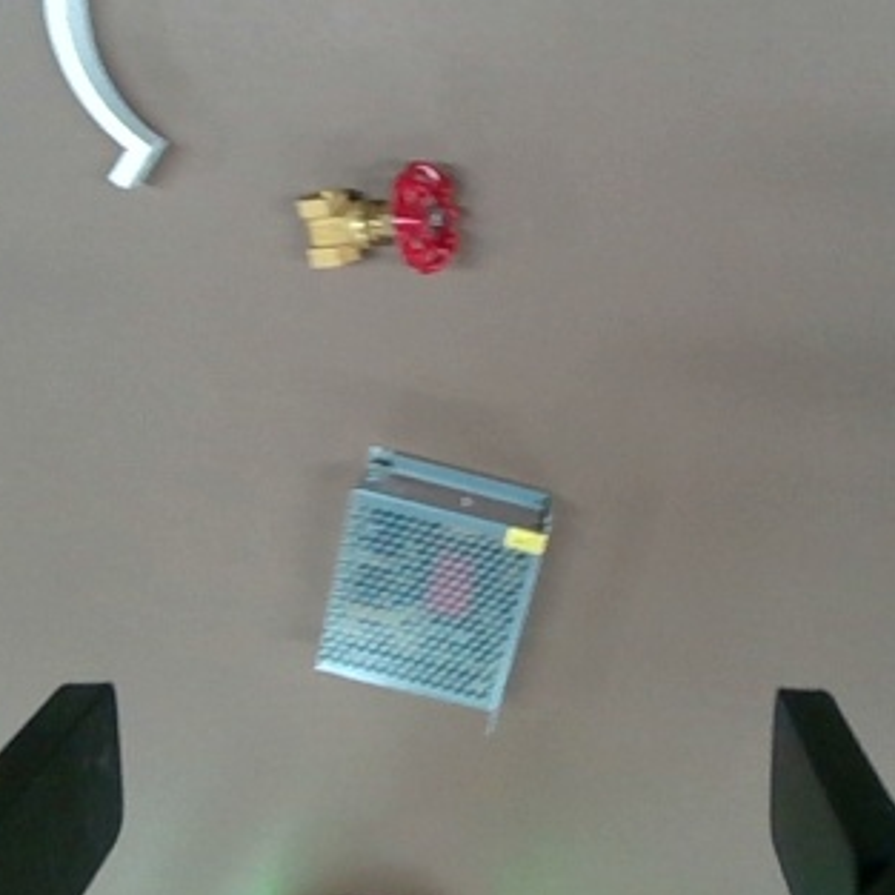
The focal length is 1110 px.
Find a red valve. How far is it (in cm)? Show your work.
Position in the image: (427, 215)
Opposite edges: (426, 164), (426, 273)
Size in pixels = 273 - 164 = 109 px
True size: about 4.9 cm
Distance = focal length * true size / size in pixels = 1110 * 4.9 / 109 = 49.9 cm
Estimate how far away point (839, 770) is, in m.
0.126
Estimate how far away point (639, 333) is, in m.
0.553
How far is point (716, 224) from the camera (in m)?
0.534
